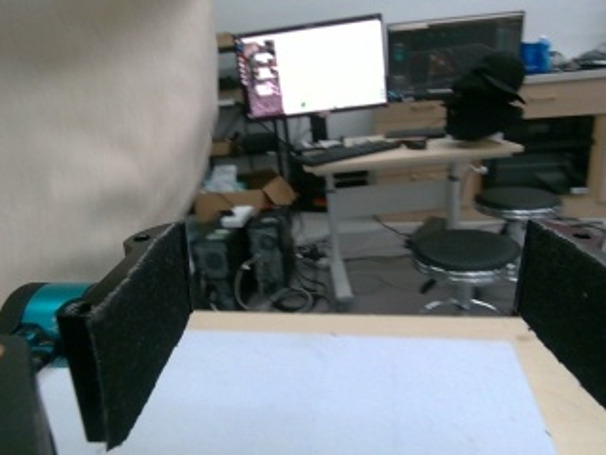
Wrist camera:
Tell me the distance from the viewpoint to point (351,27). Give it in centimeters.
~163.6 centimeters.
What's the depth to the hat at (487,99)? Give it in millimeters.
~1438 millimeters.
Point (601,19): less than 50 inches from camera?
No.
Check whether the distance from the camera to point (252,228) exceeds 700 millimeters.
Yes.
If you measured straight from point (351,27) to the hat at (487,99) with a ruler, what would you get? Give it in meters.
~0.609 meters.
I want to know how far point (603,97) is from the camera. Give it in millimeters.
~2192 millimeters.
